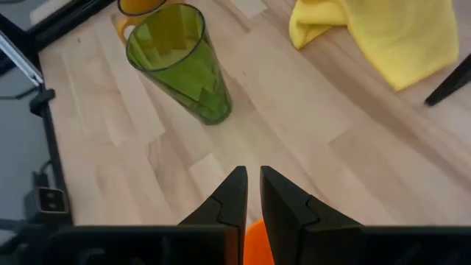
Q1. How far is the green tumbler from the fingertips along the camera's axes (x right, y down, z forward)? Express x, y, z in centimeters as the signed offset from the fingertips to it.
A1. (-9.0, -12.0, 19.4)

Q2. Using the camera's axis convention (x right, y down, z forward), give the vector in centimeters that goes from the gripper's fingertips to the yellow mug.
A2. (-17.5, -22.2, 28.1)

